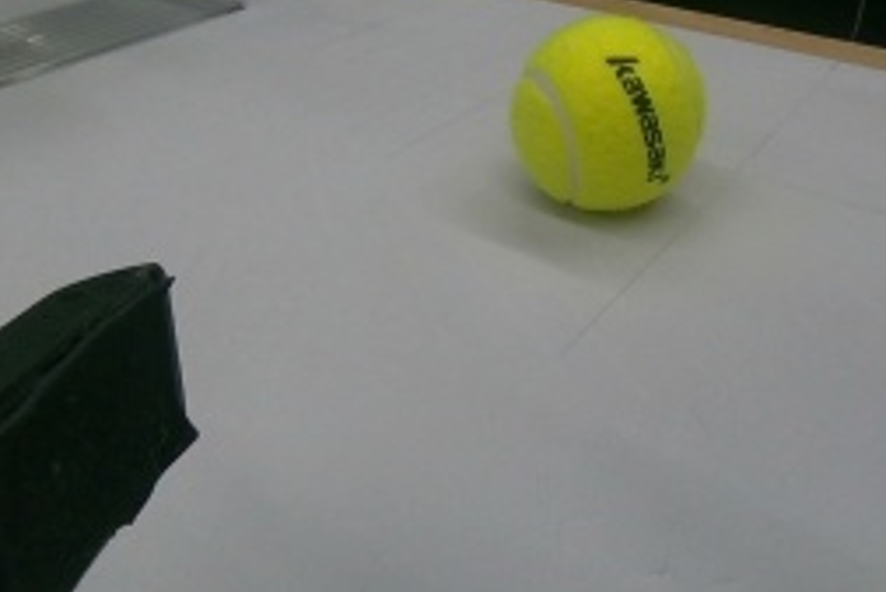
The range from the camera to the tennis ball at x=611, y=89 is 0.236 metres.
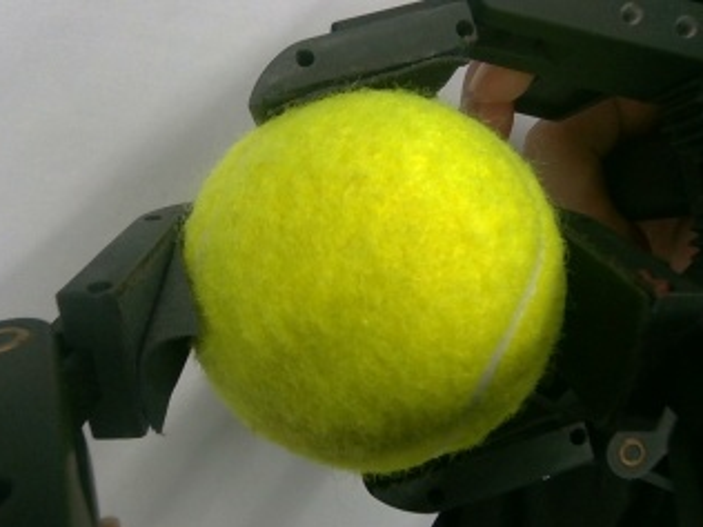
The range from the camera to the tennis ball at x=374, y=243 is 0.075 metres.
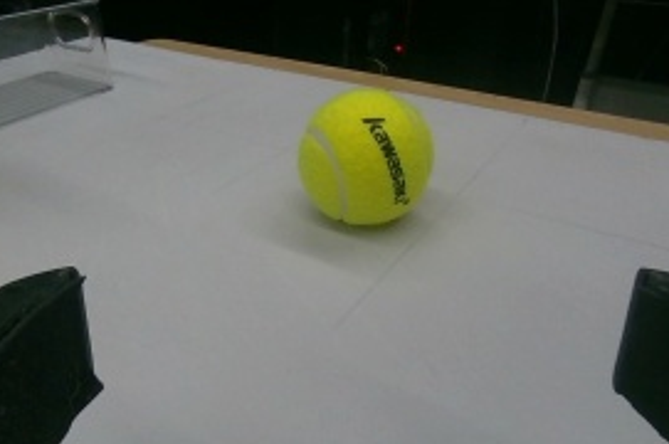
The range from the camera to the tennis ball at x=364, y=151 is 0.239 metres.
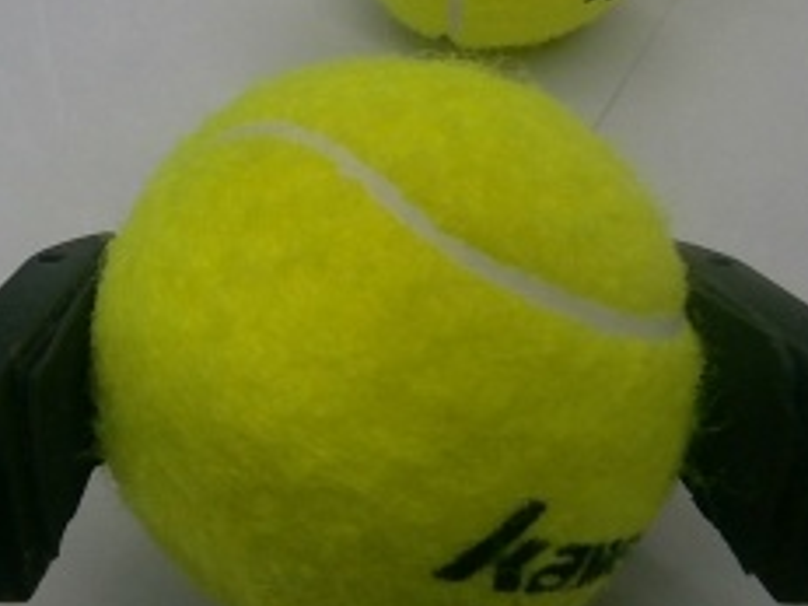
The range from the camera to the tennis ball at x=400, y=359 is 0.052 metres.
